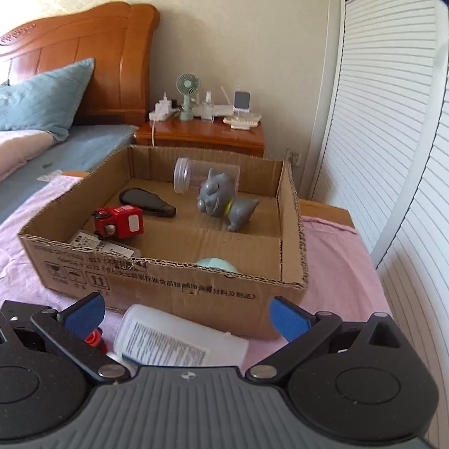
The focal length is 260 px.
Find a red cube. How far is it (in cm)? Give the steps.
Position in the image: (119, 221)
Edge pixels: (94, 225), (142, 220)
Span in pixels = √((142 − 94)² + (225 − 220)²) = 48 px
Real span ≈ 5.3 cm
Distance from the camera = focal length × real span / span in pixels = 260 × 5.3 / 48 = 28.7 cm
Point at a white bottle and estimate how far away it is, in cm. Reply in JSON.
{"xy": [176, 340], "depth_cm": 14.9}
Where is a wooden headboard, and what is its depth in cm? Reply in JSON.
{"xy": [76, 58], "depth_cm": 91.8}
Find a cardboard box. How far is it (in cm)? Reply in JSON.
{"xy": [197, 286], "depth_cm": 18.1}
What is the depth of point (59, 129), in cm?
85.4
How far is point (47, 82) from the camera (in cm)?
83.3
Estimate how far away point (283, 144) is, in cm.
117.4
